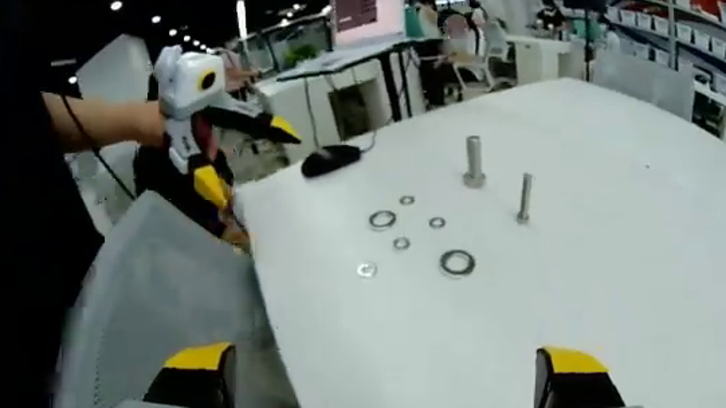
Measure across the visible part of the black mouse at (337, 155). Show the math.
Actual size ~ 11.1 cm
Endpoints: (300, 168), (358, 149)
Apparent size = sqrt((358 - 300)**2 + (168 - 149)**2) = 61 px
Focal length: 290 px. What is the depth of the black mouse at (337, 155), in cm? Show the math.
Distance from the camera = focal length * actual size / apparent size = 290 * 11.1 / 61 = 52.8 cm
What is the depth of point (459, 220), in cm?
33.2
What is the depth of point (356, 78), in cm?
176.6
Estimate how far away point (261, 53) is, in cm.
343.0
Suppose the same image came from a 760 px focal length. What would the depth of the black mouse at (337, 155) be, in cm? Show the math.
Distance from the camera = focal length * actual size / apparent size = 760 * 11.1 / 61 = 138.3 cm
